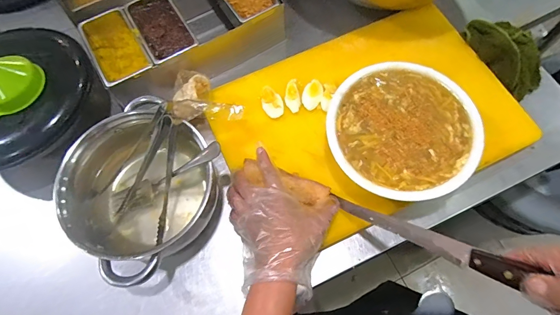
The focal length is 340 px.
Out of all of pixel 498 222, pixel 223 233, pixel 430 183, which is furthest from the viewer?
pixel 498 222

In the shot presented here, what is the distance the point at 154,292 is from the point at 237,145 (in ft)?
0.79

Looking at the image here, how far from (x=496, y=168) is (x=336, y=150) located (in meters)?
0.28

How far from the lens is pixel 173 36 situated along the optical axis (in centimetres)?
54.3

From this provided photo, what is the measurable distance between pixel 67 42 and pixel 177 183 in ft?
1.00

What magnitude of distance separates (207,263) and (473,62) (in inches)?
21.13

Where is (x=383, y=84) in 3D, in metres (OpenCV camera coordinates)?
(0.148, -0.105, 0.488)

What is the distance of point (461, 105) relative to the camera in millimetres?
472

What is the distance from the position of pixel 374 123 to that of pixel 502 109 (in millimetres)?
246

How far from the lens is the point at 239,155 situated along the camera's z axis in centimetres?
52.2

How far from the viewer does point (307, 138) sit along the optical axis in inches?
20.71

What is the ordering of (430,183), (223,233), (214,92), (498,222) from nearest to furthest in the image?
(430,183), (223,233), (214,92), (498,222)

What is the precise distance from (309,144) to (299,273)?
0.21 m

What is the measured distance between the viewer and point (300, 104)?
54.1 centimetres

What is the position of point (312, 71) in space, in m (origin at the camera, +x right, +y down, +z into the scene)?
(0.055, -0.144, 0.571)

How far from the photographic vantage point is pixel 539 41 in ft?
3.65

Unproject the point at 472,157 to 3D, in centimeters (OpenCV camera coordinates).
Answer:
(25.0, 0.0, 44.1)

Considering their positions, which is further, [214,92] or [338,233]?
[214,92]

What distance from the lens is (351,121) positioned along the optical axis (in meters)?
0.47

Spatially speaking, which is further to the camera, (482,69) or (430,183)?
(482,69)

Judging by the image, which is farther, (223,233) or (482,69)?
(482,69)

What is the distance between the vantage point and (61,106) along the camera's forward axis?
51.0 centimetres

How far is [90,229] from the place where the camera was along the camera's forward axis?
0.47 metres
